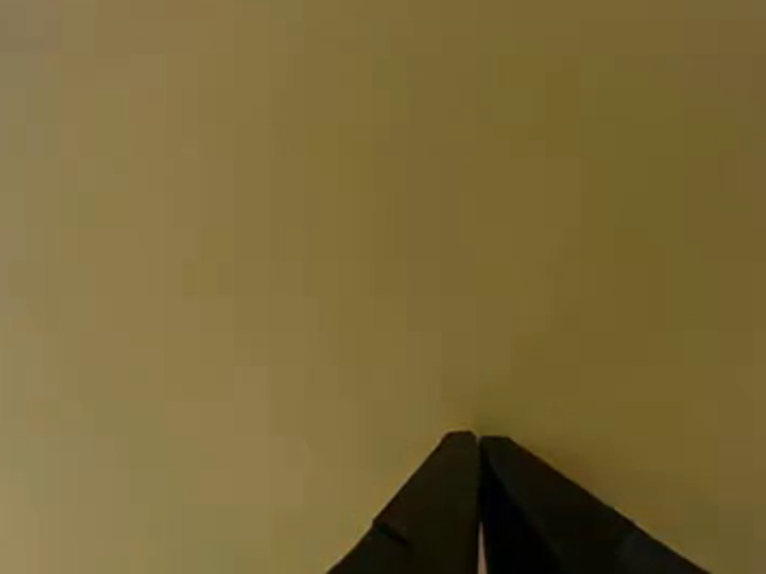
Operator: Operator question: how far should I jog the arm left/right and up/down to center on the yellow sheet seen at <583, 189>?
[A] 1.4 centimetres right, 4.3 centimetres up [B] 1.4 centimetres right, 4.3 centimetres down
Robot: A
Operator: How far into the scene is the yellow sheet seen at <583, 189>, counting from the camera?
[A] 6.5 centimetres [B] 9.8 centimetres
Robot: B
